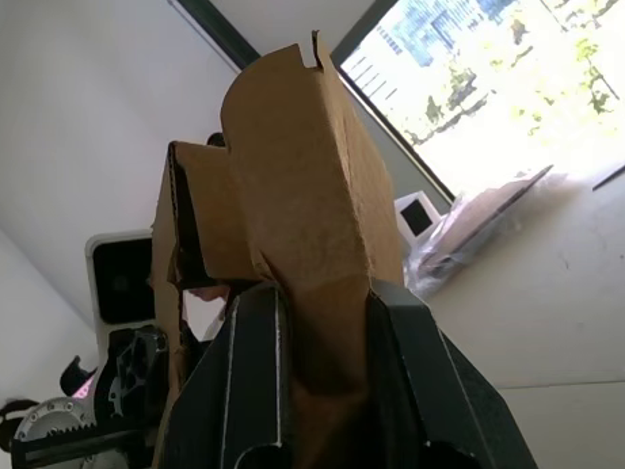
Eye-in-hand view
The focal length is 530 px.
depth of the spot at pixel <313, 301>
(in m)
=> About 0.09 meters.
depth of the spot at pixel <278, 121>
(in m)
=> About 0.10 meters.
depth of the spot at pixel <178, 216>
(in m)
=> About 0.14 meters.
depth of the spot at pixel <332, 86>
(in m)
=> About 0.11 meters.
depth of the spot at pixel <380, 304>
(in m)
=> About 0.08 meters.
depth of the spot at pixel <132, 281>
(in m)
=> About 0.24 meters.
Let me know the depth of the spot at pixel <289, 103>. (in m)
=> About 0.10 meters.
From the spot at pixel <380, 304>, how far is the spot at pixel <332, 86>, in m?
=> About 0.05 meters.
